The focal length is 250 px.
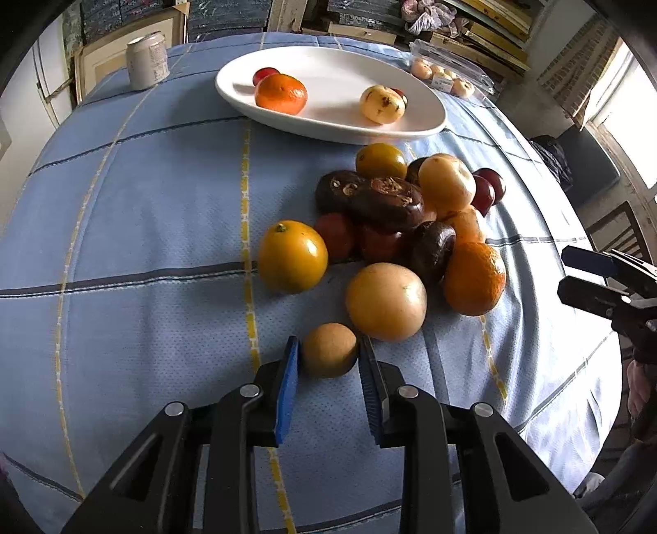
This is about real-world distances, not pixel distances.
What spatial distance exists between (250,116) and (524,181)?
0.360 metres

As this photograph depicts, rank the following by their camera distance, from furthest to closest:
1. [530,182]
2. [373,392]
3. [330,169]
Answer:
[530,182] > [330,169] > [373,392]

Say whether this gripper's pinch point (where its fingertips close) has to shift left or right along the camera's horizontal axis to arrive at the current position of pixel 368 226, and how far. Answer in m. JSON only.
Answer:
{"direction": "right", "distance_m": 0.022}

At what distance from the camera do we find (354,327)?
14.3 cm

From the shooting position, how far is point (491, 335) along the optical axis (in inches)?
6.24

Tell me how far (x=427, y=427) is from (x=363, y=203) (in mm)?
109

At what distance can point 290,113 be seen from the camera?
0.583 ft

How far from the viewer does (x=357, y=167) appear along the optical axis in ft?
0.547

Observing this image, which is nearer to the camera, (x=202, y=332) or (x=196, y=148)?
(x=202, y=332)

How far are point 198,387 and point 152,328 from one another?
1.74 inches

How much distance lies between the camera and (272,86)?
156 mm

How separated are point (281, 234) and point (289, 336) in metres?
0.055

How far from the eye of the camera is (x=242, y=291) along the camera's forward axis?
0.139 m

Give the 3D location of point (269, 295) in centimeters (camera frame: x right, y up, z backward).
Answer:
(-3.4, -0.9, -14.1)

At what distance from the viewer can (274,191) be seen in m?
0.169

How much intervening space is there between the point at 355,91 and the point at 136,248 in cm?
29.0

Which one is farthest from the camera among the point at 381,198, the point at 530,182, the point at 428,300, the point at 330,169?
the point at 530,182

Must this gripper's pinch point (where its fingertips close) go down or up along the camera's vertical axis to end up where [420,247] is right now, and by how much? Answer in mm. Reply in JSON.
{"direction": "up", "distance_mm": 53}

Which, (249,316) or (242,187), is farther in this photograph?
(242,187)

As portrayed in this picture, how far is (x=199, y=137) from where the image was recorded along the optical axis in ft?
0.590

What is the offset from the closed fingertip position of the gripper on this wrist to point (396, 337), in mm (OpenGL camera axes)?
(35, 5, 4)

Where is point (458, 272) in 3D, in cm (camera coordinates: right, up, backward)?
(7.6, 0.4, -13.5)

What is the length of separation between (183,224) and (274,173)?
77 millimetres

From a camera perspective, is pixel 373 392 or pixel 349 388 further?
pixel 349 388

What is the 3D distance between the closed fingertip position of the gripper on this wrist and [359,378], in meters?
0.026

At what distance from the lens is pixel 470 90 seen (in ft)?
1.095

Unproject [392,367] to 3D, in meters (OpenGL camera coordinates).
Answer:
(0.025, -0.035, -0.094)
